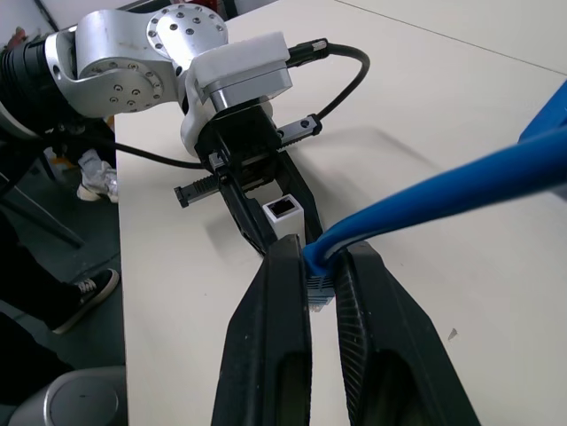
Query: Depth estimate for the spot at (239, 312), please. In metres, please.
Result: 0.069 m
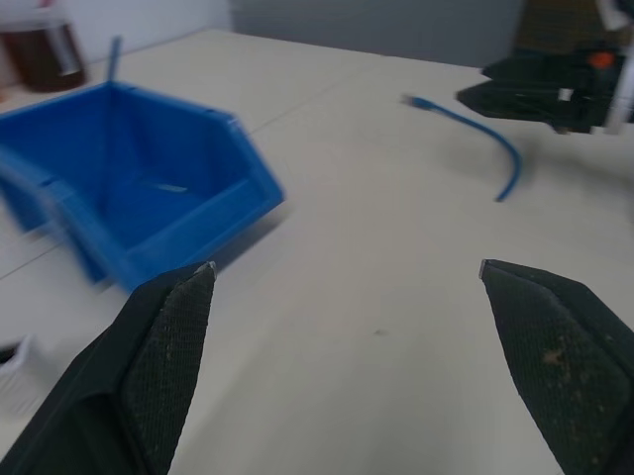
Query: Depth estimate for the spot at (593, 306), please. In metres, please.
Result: 0.070 m
